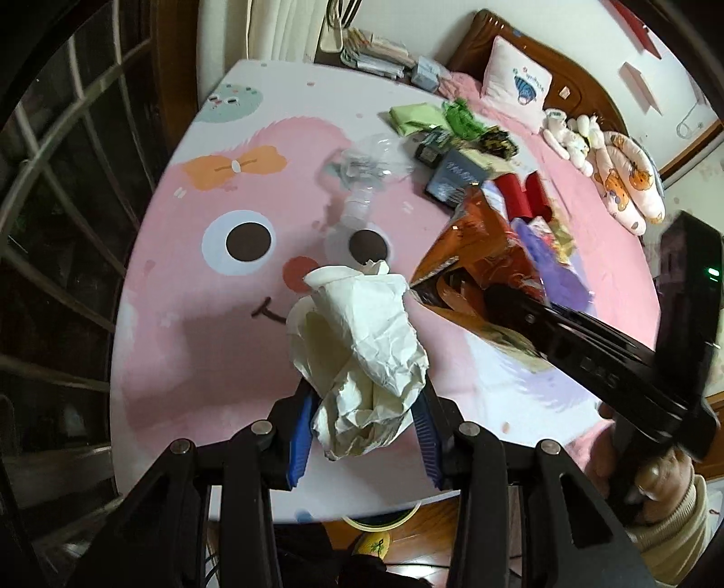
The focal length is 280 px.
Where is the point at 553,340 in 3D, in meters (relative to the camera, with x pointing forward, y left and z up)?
(0.114, -0.096, -0.017)

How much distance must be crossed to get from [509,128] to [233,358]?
45.73 inches

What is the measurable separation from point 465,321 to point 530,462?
0.11 m

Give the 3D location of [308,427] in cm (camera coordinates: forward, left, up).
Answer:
(9.0, 1.8, -4.3)

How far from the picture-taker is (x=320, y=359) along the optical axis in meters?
0.10

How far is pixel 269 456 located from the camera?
0.07 m

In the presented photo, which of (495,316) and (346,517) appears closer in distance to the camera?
(495,316)

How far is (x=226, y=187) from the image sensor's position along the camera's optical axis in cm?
24.0

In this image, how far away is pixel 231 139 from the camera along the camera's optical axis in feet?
0.86

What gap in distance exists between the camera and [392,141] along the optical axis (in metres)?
0.34

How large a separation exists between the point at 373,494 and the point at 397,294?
0.591 ft

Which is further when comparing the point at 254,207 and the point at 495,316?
the point at 254,207

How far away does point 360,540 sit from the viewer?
0.69 meters

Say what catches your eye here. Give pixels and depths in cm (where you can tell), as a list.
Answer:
- pillow [516,81]
- crumpled white paper wad [357,348]: 8.8 cm
- round table [190,362]: 18.4 cm
- crushed clear plastic bottle [366,163]

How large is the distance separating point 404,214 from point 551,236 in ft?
0.73

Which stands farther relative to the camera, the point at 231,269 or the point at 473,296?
the point at 231,269

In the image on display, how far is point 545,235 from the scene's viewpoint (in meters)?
0.31

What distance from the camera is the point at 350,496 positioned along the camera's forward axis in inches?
7.29
